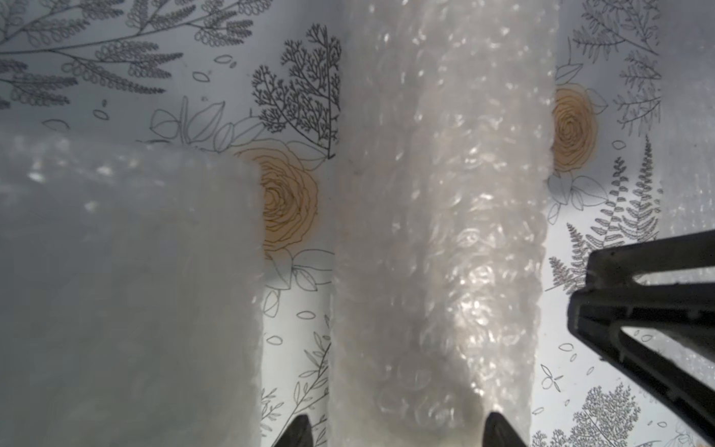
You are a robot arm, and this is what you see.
Between the roll @ (438, 195) and the surface at (326, 193), the distance is 6.1 centimeters.
The z-distance from the camera to the surface at (223, 53) is 13.4 centimeters.
The surface at (663, 220) is farther from the camera than the roll @ (438, 195) by 8.6 centimeters.
From the lens, the surface at (326, 193) is about 14.5 centimeters away.
In this image, the surface at (631, 165) is behind the surface at (171, 103) by roughly 4.2 centimeters.
When the surface at (322, 183) and the surface at (404, 268) are compared by distance to the camera, the closer is the surface at (404, 268).
A straight line from the surface at (404, 268) to the surface at (223, 53) would be 10.1 centimeters long.
